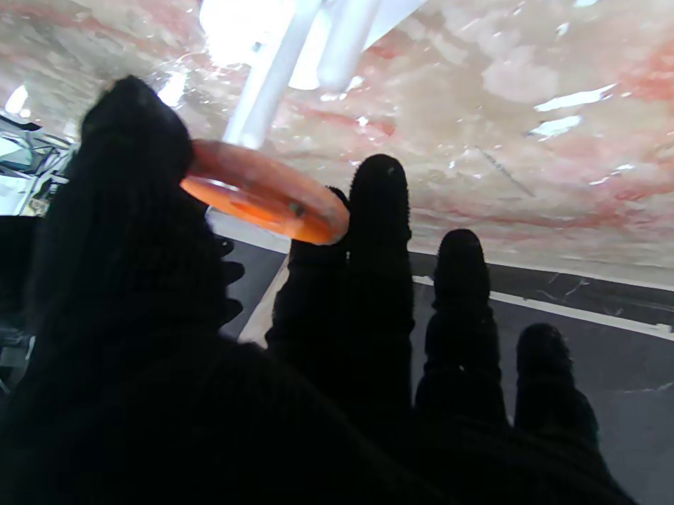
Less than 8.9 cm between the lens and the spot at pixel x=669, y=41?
nope

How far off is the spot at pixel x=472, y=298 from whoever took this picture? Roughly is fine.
about 14 cm

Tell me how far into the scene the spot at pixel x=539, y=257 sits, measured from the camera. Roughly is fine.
about 51 cm

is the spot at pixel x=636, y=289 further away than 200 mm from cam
yep

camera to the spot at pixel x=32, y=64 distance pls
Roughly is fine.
about 41 cm

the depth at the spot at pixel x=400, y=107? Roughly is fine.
about 28 cm

